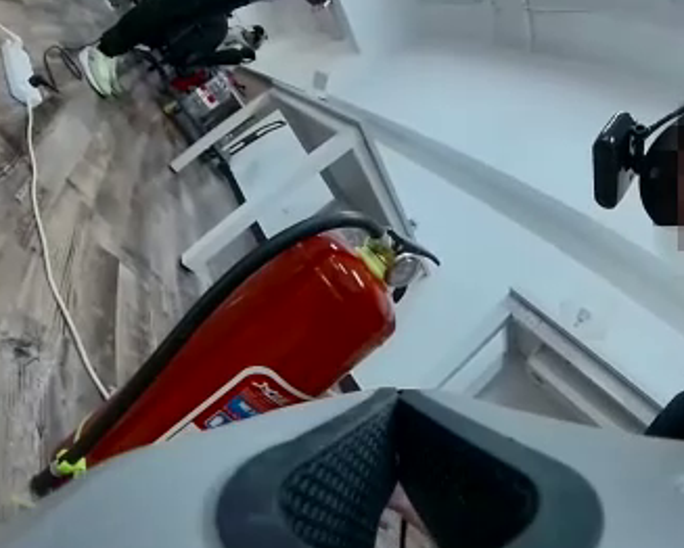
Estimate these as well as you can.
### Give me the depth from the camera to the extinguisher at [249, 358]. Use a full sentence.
The distance between the lens and the extinguisher at [249, 358] is 247 mm.

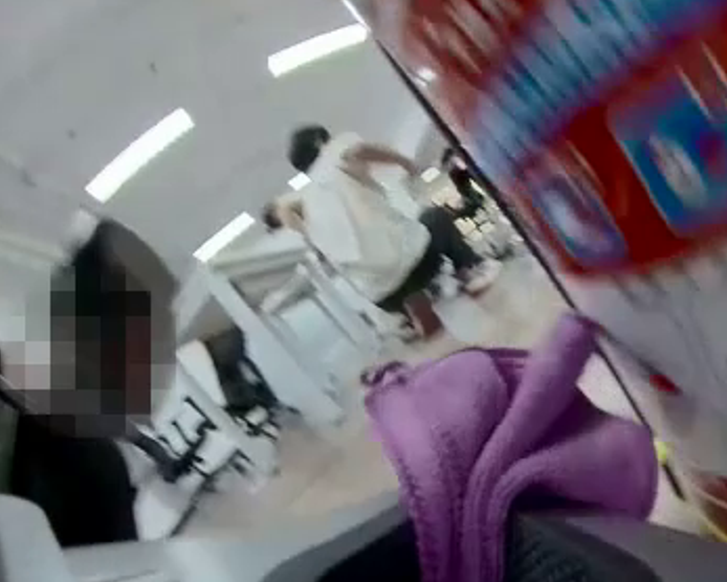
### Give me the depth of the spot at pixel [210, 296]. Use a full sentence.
The distance between the lens and the spot at pixel [210, 296] is 1351 mm.

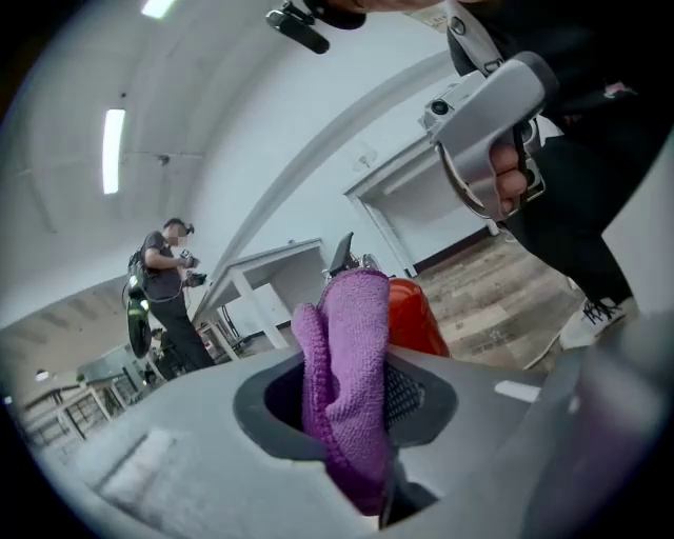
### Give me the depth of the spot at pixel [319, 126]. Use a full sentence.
The distance between the lens and the spot at pixel [319, 126] is 1116 mm.

